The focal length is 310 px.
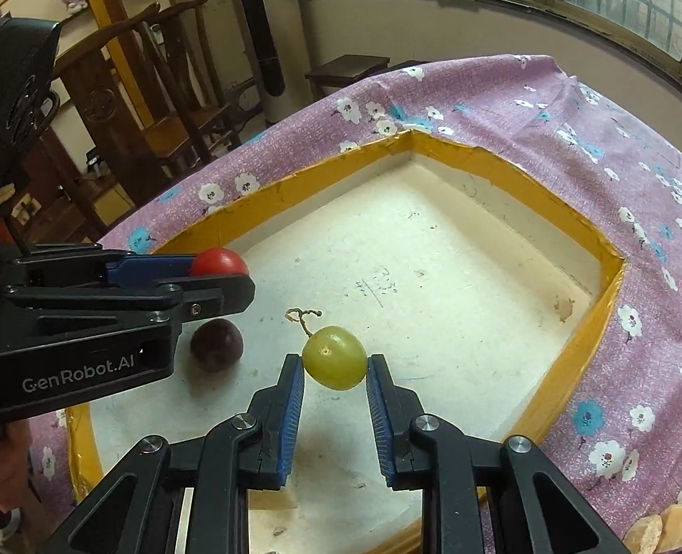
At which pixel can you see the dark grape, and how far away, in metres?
(216,343), 0.142 metres

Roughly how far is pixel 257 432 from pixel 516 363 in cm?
13.3

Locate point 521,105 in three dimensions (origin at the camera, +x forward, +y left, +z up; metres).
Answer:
(0.308, -0.236, 0.223)

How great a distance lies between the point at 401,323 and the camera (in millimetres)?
163

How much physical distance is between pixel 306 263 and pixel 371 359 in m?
0.09

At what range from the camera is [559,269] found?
0.17 m

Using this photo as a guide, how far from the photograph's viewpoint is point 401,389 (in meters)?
0.10

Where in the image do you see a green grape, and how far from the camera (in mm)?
[334,359], 111 mm

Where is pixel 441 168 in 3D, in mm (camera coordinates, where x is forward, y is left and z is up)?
(219, -78, 83)

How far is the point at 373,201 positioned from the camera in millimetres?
218

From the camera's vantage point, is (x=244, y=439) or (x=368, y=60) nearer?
(x=244, y=439)

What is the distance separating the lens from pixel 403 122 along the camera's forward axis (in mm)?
272

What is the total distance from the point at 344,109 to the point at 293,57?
1669 mm

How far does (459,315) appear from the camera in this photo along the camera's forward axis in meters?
0.16

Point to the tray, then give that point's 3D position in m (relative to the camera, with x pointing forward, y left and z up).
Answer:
(559,222), at (0.152, -0.133, 0.034)

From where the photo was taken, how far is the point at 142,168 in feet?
2.16

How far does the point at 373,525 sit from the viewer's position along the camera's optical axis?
103mm

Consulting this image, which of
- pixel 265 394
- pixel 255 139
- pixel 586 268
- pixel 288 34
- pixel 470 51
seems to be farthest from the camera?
pixel 288 34

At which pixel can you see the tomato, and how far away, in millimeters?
[217,260], 142 millimeters

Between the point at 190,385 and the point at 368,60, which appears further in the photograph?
the point at 368,60

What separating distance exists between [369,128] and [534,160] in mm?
159
